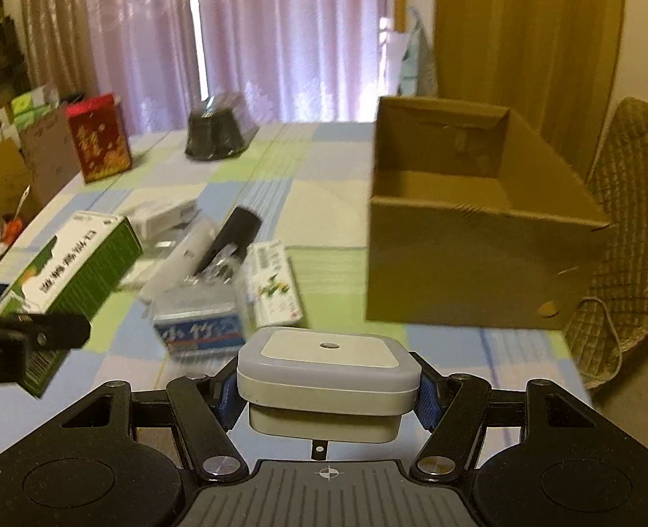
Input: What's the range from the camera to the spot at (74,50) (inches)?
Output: 51.9in
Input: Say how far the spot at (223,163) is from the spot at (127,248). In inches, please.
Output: 18.6in
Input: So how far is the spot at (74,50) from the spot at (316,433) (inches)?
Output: 83.0in
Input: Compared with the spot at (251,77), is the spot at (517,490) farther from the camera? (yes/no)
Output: no
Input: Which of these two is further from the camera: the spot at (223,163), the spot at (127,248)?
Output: the spot at (223,163)
